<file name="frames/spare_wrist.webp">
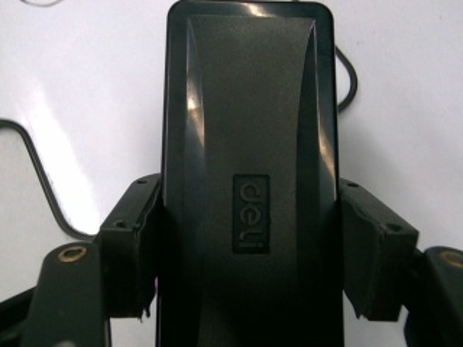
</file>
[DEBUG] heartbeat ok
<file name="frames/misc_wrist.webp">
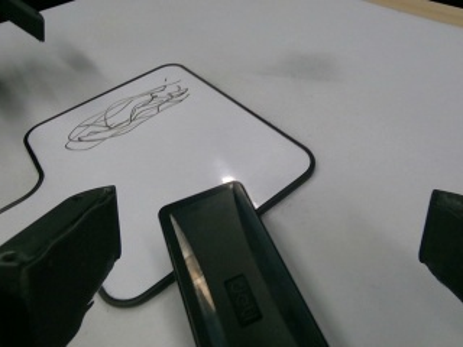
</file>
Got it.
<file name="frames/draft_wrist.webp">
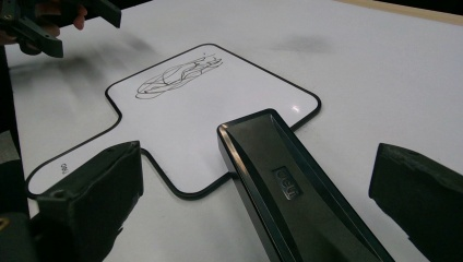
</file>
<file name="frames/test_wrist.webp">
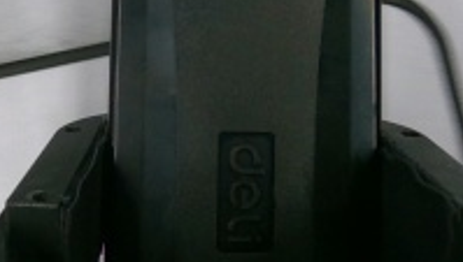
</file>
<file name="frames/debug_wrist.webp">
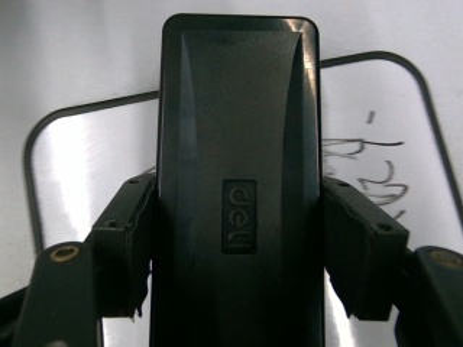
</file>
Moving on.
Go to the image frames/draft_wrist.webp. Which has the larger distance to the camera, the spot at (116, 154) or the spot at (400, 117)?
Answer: the spot at (400, 117)
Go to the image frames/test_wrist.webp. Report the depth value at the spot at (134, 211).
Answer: roughly 7.8 centimeters
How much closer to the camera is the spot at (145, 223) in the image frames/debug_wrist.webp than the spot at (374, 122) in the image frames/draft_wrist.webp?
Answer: 13.3 centimeters
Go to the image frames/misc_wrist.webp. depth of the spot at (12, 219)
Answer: roughly 21.5 centimeters
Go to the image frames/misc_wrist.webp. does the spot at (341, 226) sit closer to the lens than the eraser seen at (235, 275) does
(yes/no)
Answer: no
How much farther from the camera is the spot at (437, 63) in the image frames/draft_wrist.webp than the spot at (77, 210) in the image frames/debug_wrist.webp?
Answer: 14.2 centimeters
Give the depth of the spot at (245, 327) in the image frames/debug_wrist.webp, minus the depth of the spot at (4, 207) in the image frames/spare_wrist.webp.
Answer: -6.7 centimeters
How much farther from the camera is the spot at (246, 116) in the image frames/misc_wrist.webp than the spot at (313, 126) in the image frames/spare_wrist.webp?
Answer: 17.7 centimeters
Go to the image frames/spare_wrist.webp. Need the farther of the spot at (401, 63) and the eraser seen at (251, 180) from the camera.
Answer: the spot at (401, 63)
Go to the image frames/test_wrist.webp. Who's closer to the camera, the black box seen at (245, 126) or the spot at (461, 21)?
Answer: the black box seen at (245, 126)
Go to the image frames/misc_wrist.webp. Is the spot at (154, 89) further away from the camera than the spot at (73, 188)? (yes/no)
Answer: yes
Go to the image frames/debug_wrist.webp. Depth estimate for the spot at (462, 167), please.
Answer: roughly 14.0 centimeters
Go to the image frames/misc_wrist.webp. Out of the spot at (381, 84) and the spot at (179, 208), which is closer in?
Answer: the spot at (179, 208)
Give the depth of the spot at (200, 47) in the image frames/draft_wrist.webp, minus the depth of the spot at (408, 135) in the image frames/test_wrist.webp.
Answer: 25.0 centimeters
